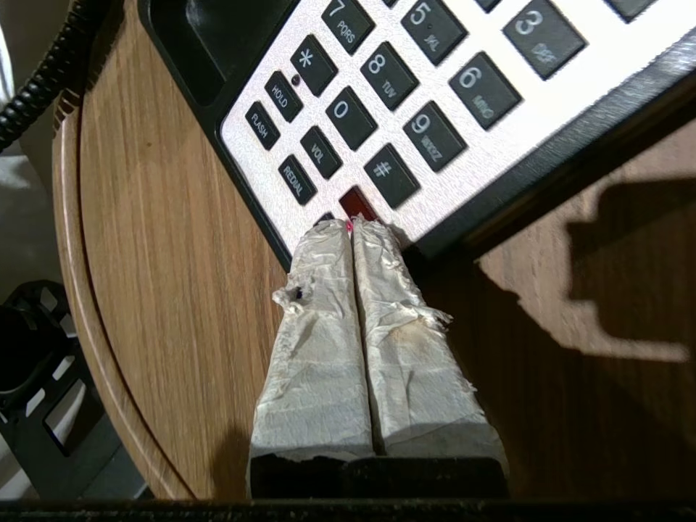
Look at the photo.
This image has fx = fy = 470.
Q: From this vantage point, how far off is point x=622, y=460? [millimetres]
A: 145 mm.
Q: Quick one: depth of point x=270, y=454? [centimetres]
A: 6.7 cm.
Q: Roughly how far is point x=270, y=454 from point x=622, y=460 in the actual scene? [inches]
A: 4.9 in.
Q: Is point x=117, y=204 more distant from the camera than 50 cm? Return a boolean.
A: False
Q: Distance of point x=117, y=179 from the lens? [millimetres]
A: 242 mm.
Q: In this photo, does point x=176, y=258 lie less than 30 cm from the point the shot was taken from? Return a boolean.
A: True
